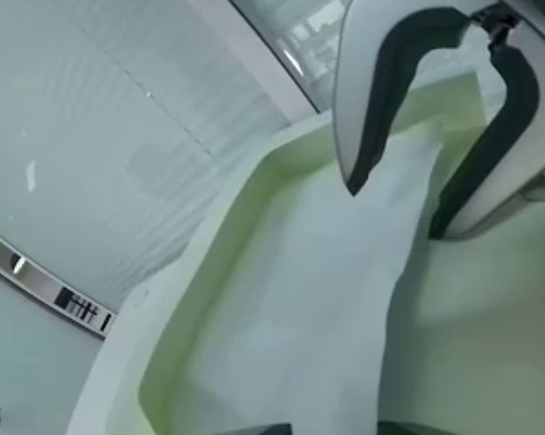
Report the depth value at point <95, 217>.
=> 0.615 meters.
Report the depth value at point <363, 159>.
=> 0.130 meters.
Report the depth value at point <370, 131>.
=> 0.123 meters.
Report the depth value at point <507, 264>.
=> 0.114 meters.
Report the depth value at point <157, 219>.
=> 0.559 meters.
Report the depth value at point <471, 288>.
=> 0.111 meters.
